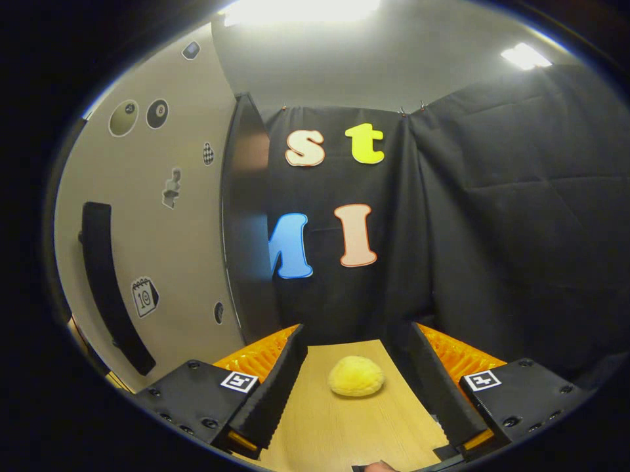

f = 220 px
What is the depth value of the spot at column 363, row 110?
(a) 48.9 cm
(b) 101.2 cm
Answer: (b) 101.2 cm
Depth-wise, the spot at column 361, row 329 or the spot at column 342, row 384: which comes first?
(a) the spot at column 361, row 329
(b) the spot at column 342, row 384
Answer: (b) the spot at column 342, row 384
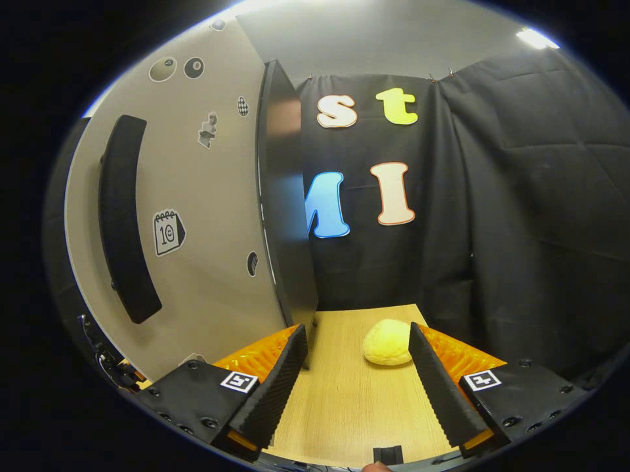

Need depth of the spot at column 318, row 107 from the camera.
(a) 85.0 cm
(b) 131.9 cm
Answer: (a) 85.0 cm
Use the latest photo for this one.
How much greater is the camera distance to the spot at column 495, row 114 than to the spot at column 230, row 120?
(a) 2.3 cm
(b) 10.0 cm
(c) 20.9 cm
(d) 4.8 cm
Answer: (c) 20.9 cm
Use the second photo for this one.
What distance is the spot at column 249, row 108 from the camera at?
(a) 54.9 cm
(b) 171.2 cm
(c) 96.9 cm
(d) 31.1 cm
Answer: (d) 31.1 cm
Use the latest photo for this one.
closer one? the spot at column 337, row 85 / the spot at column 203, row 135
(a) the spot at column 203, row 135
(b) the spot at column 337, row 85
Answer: (a) the spot at column 203, row 135
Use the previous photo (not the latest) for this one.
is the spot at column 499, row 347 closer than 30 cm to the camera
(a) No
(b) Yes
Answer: (a) No
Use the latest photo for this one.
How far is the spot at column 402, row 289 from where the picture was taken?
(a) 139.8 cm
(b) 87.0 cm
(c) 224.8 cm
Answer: (b) 87.0 cm
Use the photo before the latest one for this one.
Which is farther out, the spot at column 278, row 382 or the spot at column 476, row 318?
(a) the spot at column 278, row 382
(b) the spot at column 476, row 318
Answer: (b) the spot at column 476, row 318
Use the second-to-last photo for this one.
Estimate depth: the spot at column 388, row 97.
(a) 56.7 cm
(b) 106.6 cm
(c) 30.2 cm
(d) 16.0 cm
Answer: (b) 106.6 cm
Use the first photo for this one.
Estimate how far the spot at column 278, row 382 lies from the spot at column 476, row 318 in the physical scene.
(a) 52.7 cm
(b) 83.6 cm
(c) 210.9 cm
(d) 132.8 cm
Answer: (b) 83.6 cm
